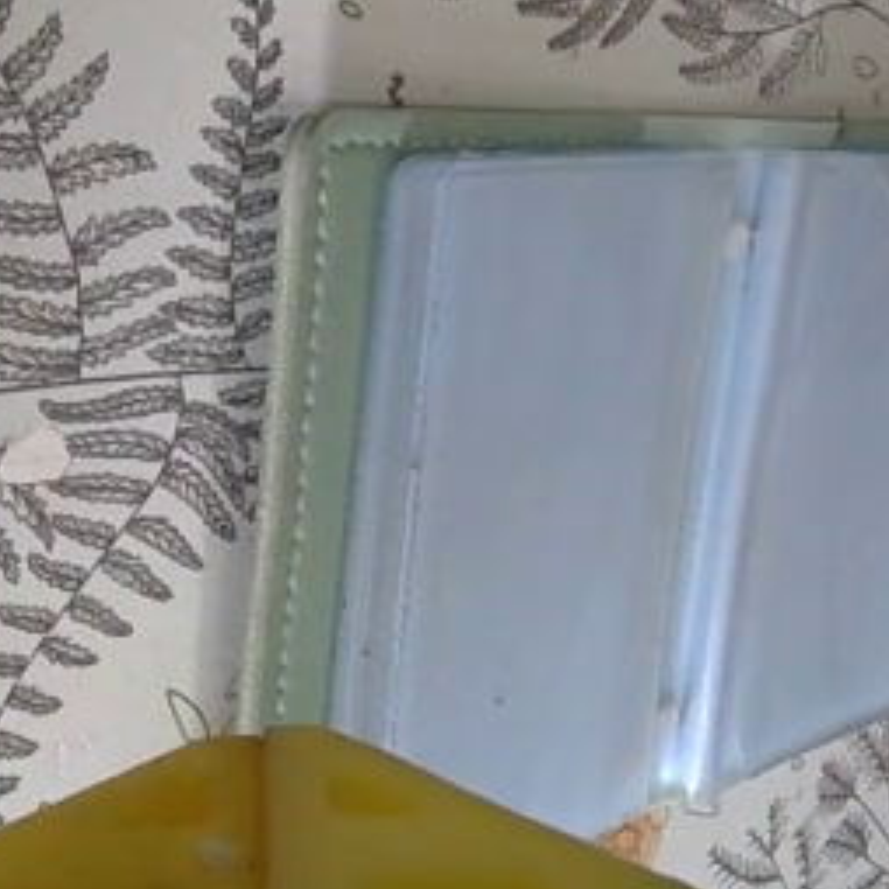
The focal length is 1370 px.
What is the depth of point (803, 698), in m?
0.21
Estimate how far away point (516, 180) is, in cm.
15.1
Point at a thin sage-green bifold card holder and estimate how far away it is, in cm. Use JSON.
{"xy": [645, 404], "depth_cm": 17.3}
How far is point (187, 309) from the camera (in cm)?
14.1
